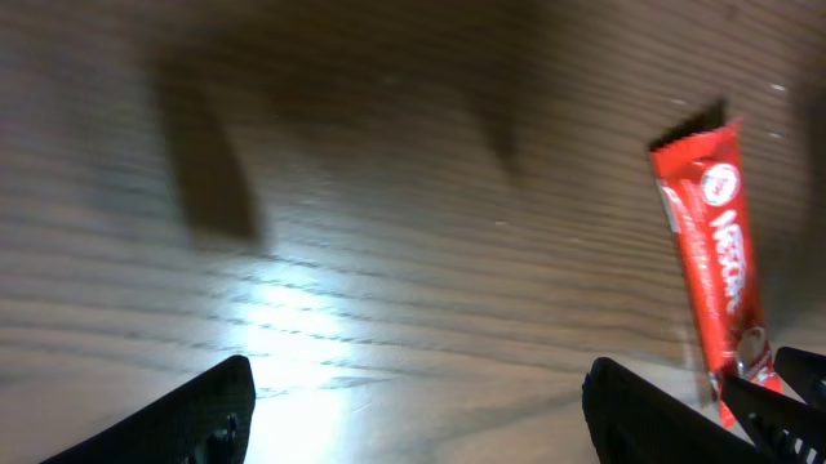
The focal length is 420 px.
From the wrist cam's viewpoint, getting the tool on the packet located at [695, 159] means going up.
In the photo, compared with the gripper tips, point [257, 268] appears higher.
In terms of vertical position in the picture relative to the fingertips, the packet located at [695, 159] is further up.
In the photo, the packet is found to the right of the gripper.
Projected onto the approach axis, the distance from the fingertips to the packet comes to 76 mm.
